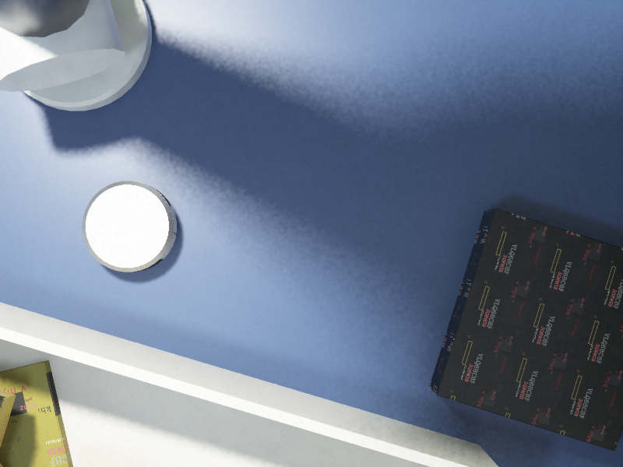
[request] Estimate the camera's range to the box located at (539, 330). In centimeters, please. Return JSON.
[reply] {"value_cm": 103}
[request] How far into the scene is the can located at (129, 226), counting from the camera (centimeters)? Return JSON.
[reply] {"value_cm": 106}
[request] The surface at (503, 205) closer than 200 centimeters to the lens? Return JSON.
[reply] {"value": true}
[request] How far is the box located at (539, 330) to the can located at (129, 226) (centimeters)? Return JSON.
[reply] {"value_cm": 38}
